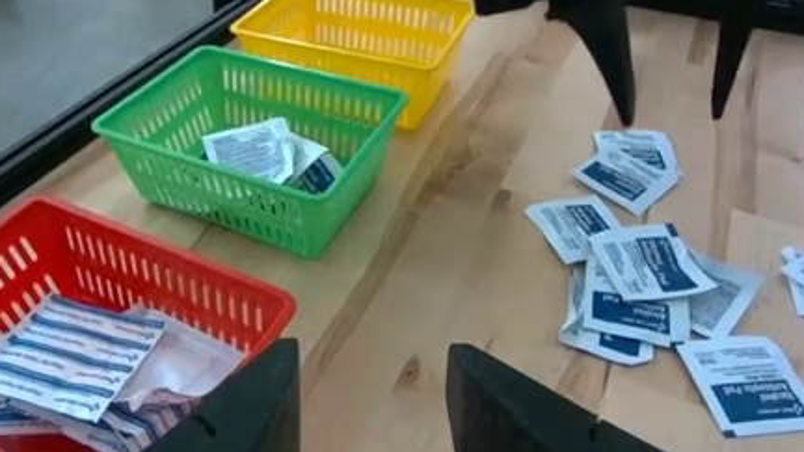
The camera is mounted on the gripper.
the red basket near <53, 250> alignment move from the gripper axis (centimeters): left 14.8 / down 4.2
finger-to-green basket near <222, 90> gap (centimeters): 34.2
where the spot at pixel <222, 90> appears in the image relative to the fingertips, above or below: above
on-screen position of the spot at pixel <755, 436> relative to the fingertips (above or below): below
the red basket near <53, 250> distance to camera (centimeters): 30.2
